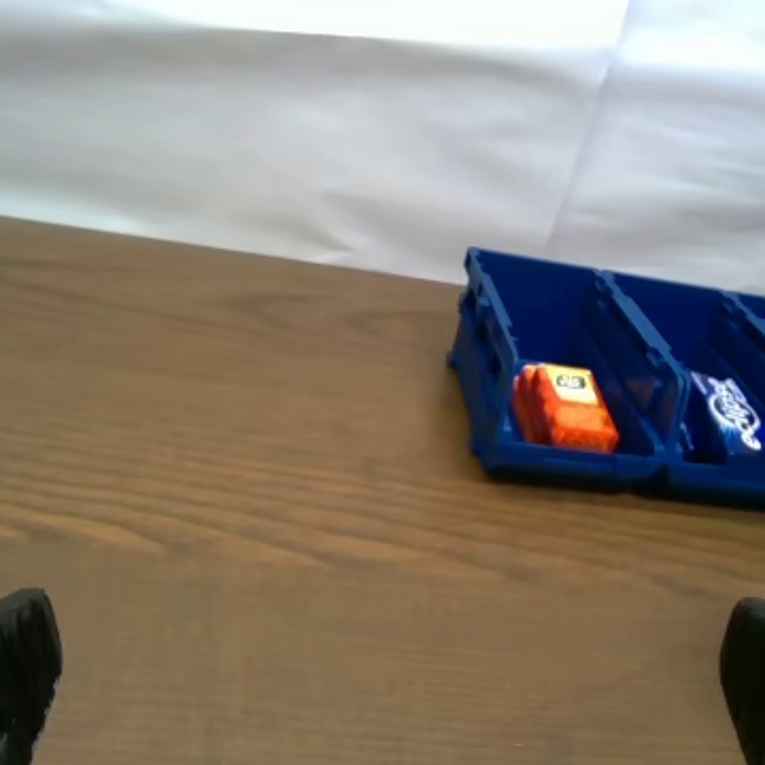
What about the tray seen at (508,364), within 590 mm of the jaw tips? Reply YES or NO.
=> YES.
